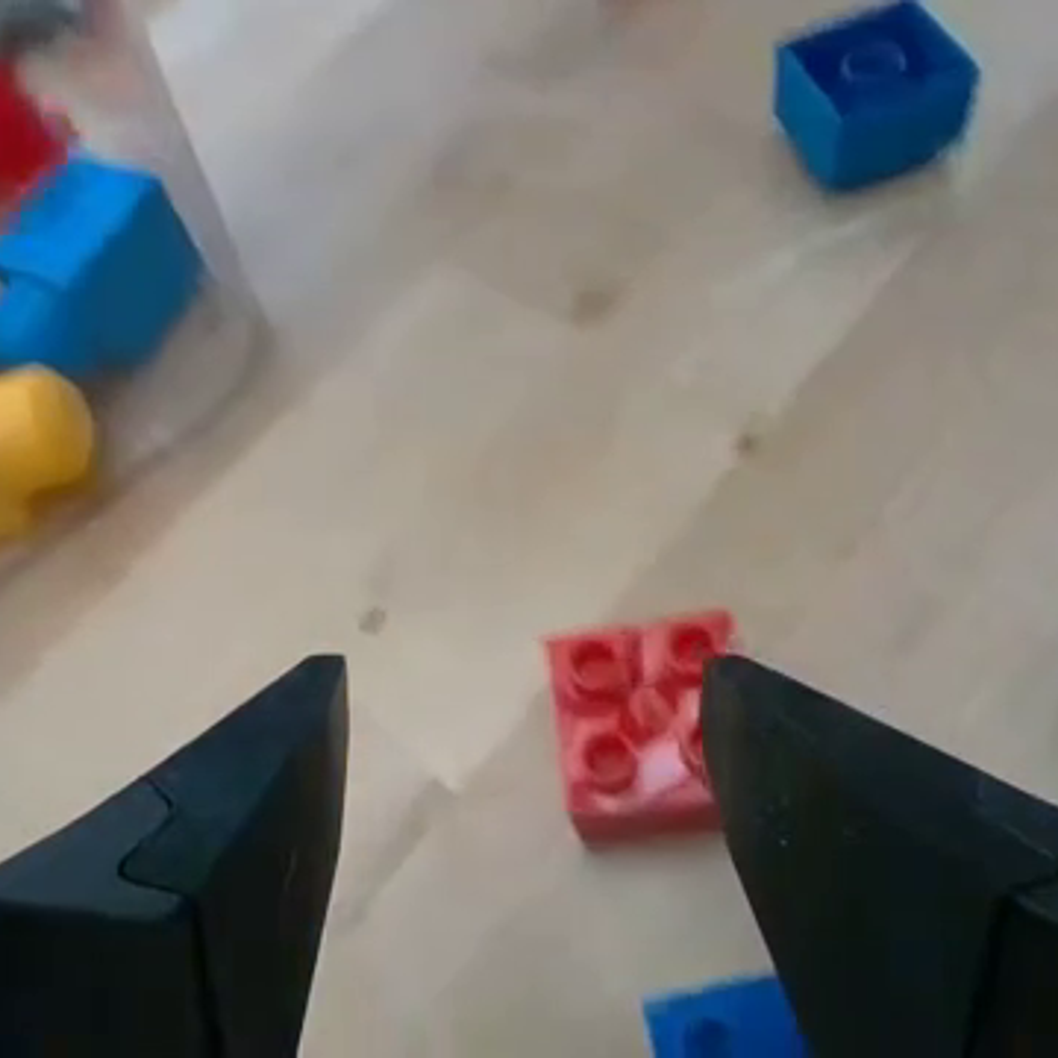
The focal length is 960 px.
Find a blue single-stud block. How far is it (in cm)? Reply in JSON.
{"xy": [874, 74], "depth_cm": 21.2}
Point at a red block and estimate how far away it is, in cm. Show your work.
Pixel: (627, 671)
Edges: (638, 626), (664, 833)
Size in pixels = sqrt((664 - 638)^2 + (833 - 626)^2) = 209 px
True size: about 3.5 cm
Distance from the camera = focal length * true size / size in pixels = 960 * 3.5 / 209 = 16.1 cm
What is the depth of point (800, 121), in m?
0.223
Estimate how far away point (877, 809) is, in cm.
6.8
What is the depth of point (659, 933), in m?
0.158
